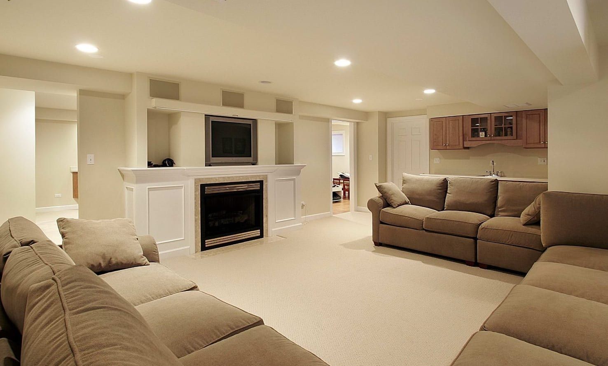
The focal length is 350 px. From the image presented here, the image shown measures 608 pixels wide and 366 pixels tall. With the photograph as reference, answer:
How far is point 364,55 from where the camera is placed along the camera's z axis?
8.64 ft

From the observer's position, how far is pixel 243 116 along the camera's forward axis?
504cm

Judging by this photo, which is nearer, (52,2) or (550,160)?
(52,2)

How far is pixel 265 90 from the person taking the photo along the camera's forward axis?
5.25 m

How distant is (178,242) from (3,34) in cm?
266

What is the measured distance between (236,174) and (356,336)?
3.07 metres

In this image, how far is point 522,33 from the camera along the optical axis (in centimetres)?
189

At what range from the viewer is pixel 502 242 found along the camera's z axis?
362 centimetres

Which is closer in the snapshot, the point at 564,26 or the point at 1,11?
the point at 564,26

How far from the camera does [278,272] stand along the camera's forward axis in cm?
374

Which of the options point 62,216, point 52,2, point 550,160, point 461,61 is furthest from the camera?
point 62,216

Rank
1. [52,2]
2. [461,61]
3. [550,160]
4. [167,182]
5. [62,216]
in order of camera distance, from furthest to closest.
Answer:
[62,216] > [167,182] > [550,160] > [461,61] > [52,2]

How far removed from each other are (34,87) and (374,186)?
597cm

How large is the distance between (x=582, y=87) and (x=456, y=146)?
129 inches

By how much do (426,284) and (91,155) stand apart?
13.2 feet

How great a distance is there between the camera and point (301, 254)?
4.42 metres

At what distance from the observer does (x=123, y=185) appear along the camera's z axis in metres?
4.38

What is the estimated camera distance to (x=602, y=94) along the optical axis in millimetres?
3143

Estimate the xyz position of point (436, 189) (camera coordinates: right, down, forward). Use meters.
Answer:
(1.86, 0.10, 4.87)

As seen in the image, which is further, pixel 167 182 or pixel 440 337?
pixel 167 182

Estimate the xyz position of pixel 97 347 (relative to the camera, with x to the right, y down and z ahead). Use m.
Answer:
(-0.38, 0.30, 0.64)

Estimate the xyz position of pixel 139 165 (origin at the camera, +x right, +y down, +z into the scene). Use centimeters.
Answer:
(-195, -21, 413)

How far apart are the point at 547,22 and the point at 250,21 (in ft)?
5.05
